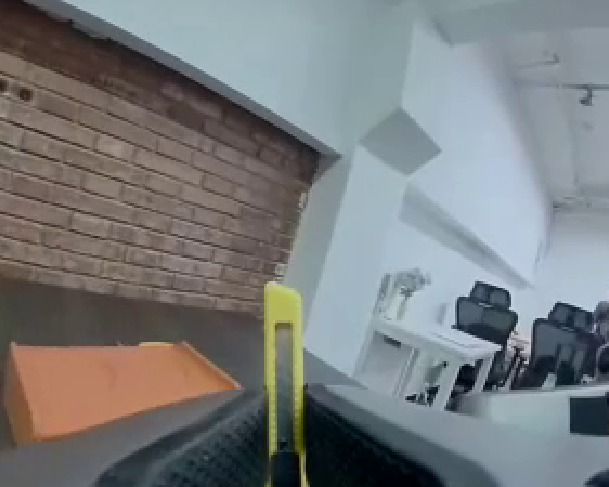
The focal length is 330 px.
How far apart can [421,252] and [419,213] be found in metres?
0.278

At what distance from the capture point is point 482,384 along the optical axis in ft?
6.341

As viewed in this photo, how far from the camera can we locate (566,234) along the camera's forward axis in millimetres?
4885

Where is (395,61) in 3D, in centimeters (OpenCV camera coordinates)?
(36.6, -71.1, 116.2)

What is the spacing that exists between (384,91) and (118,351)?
1.211 metres

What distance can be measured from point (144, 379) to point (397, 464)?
14.30 inches

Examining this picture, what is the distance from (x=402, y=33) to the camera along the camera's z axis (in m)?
1.169

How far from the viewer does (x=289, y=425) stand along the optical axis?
10.7 centimetres

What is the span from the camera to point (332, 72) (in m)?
1.158

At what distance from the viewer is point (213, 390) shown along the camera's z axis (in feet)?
1.237

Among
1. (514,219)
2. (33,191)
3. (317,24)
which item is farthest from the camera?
(514,219)

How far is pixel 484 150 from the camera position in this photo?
237.9 cm

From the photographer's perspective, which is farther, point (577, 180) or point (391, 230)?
point (577, 180)

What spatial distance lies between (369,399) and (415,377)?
2.722 m

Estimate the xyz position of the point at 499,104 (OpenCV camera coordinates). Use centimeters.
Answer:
(173.2, -120.0, 253.3)

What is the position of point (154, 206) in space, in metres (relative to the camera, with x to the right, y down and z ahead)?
(-0.459, -0.112, 0.939)

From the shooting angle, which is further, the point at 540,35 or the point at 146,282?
the point at 540,35

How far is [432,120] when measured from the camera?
4.210 ft

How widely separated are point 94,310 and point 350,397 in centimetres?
71.1

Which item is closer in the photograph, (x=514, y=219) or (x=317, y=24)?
(x=317, y=24)

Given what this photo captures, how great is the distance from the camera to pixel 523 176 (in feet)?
11.007

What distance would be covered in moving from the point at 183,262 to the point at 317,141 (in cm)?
65.7

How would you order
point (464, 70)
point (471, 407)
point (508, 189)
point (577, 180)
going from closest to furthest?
point (471, 407) → point (464, 70) → point (508, 189) → point (577, 180)
